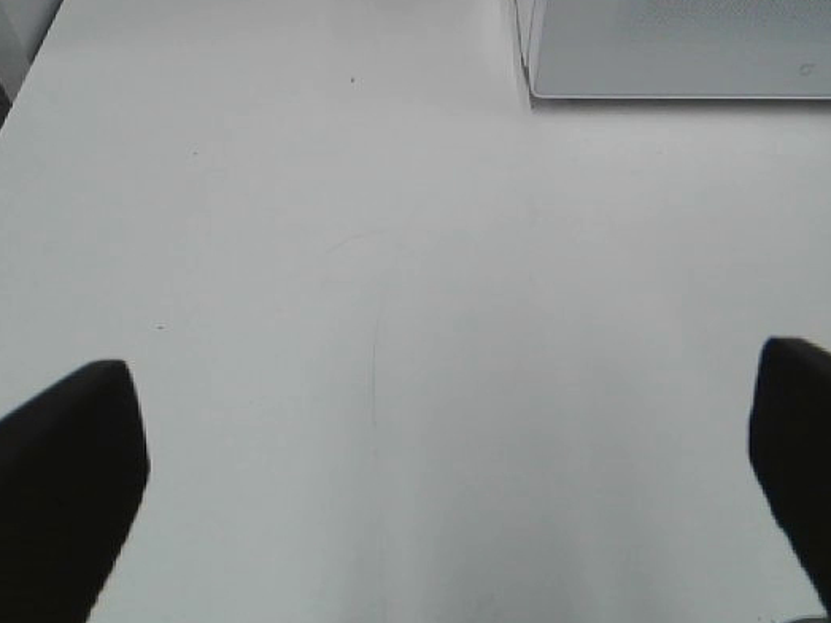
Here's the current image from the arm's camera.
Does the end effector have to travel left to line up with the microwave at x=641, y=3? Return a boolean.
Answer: False
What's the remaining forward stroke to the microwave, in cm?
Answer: 39.4
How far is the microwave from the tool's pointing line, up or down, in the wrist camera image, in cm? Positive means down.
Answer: -4.8
